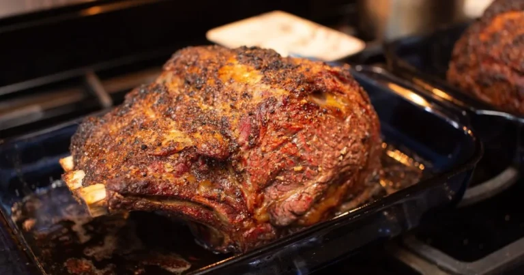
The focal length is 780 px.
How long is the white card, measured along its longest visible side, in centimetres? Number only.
17.6
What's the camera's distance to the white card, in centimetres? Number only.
87.4
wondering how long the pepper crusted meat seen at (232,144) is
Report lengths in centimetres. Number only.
21.2
